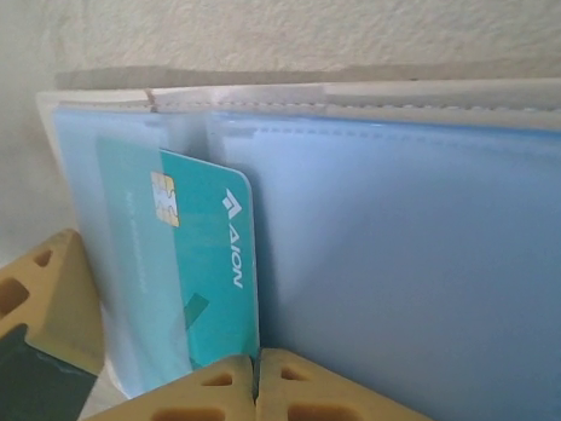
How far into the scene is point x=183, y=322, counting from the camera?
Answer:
111 mm
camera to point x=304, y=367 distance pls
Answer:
84 mm
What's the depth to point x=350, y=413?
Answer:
72 mm
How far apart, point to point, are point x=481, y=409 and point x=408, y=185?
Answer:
34 mm
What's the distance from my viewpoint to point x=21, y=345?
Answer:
109 mm
